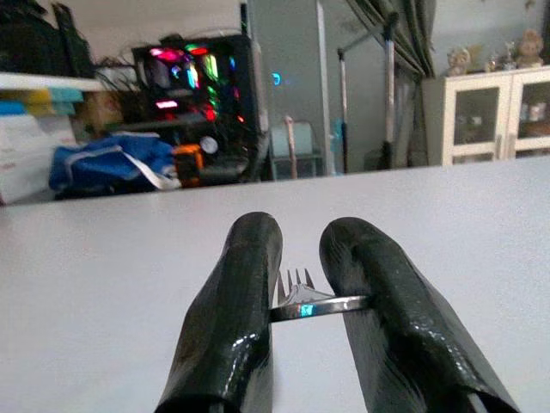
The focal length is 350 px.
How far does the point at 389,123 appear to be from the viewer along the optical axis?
879 mm

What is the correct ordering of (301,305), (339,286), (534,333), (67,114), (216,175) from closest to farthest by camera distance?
(301,305) → (339,286) → (534,333) → (216,175) → (67,114)

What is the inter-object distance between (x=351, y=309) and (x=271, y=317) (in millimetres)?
15

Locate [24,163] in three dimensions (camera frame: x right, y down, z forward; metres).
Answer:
(-0.674, -0.110, 0.928)

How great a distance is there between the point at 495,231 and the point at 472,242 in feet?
0.146

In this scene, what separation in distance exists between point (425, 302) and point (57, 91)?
116.2 cm

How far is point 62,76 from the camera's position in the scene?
3.586 feet

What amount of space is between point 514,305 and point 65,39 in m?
1.350

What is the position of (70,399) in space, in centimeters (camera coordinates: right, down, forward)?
(-14.0, 13.3, 23.7)

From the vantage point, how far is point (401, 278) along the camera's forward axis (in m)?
0.068

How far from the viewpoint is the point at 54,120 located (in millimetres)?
1043

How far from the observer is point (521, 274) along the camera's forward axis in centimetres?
32.0

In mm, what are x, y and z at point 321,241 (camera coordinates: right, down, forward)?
(14, 11, 104)

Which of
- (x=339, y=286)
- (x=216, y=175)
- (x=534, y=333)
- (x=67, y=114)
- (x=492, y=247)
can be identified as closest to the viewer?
(x=339, y=286)

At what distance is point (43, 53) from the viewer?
3.327 feet

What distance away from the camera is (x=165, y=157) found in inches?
37.53

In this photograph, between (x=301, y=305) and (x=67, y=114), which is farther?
(x=67, y=114)

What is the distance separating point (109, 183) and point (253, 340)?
35.95 inches

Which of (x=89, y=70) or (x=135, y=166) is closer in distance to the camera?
(x=135, y=166)

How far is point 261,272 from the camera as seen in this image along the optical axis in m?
0.071

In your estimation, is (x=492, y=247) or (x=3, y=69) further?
(x=3, y=69)

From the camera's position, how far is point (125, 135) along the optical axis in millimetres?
898

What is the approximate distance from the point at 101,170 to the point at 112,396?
2.348 ft
